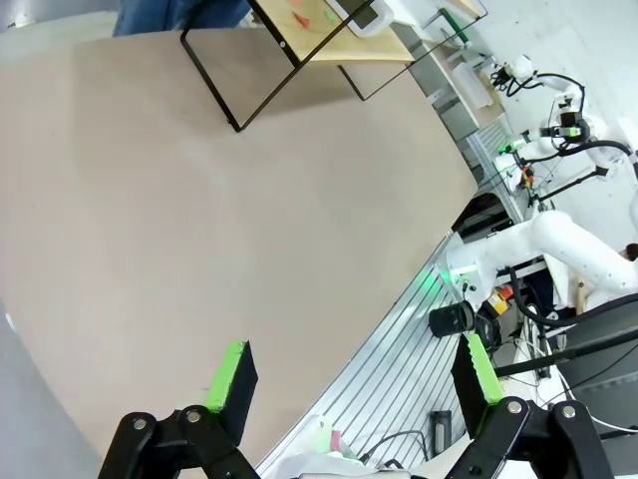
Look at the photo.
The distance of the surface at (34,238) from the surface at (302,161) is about 423 millimeters.
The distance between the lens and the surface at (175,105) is 459 millimeters.
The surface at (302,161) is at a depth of 591 millimeters.
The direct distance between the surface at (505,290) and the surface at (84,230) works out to 1176 millimeters.
